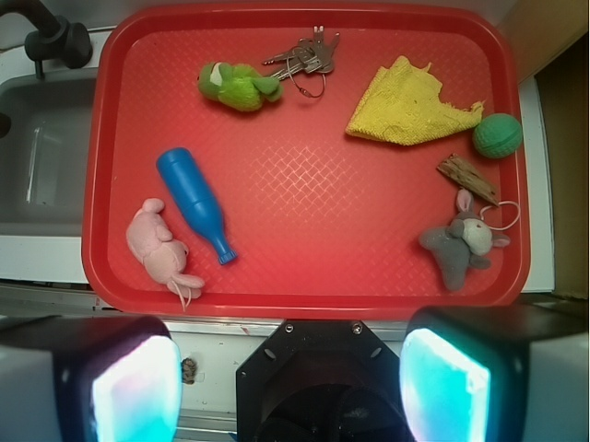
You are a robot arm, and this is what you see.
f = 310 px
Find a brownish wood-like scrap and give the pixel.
(467,177)
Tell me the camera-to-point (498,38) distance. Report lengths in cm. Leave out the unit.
28.2
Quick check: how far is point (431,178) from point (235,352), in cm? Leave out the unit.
24.9
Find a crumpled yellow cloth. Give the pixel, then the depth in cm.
(407,107), 27.5 cm
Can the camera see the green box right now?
no
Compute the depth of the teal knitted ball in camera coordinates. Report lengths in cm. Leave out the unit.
25.5
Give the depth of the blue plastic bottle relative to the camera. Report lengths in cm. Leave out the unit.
26.6
